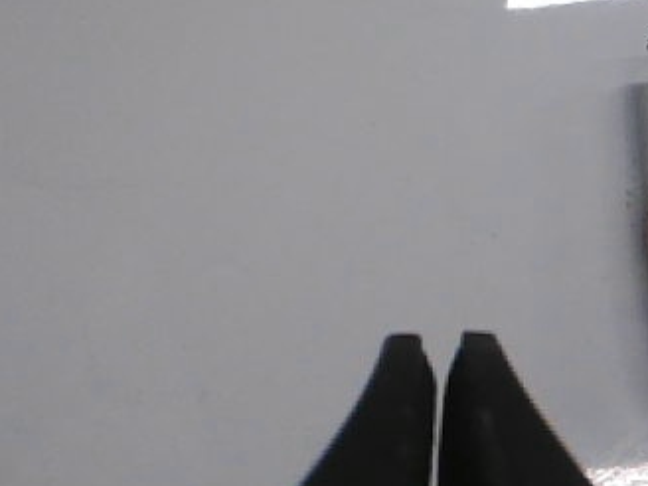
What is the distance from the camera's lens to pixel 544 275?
0.351 metres

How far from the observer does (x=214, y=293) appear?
1.197 ft

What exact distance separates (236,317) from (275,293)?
0.016 meters

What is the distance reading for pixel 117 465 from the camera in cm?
35.3

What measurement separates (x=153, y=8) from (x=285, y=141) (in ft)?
0.268

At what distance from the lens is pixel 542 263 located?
0.352 meters

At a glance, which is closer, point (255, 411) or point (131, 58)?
point (255, 411)

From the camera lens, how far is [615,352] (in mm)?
340

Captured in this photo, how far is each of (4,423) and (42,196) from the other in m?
0.082

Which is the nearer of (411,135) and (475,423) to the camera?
(475,423)

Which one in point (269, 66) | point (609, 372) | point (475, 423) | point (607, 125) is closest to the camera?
point (475, 423)

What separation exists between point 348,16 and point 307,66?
0.089 ft

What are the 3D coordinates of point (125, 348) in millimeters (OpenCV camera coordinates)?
(-69, 36, 364)

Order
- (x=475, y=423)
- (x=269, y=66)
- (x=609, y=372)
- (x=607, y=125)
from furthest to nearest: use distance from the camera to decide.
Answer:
(x=269, y=66)
(x=607, y=125)
(x=609, y=372)
(x=475, y=423)

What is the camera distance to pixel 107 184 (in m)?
0.382

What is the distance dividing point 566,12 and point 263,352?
177 millimetres

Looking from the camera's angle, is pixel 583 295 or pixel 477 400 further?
pixel 583 295

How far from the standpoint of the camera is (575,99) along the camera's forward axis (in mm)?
368

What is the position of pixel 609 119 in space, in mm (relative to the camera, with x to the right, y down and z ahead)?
(110, -47, 364)

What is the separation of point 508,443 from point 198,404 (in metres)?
0.275

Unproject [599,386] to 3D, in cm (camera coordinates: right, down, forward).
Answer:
(9.5, 5.0, 33.7)

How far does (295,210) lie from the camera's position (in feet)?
1.214

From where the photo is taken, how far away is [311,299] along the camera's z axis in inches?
14.16
